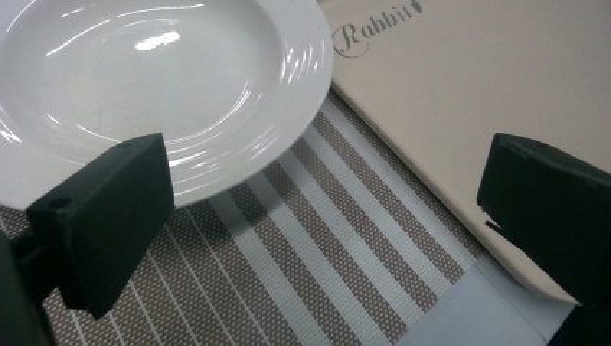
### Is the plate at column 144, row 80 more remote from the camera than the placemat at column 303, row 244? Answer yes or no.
yes

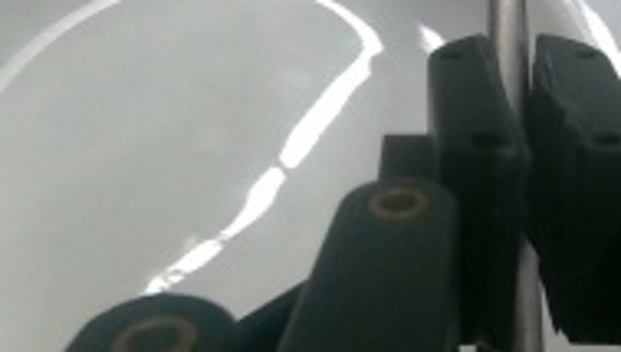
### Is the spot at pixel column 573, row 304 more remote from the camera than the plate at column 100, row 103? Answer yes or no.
no

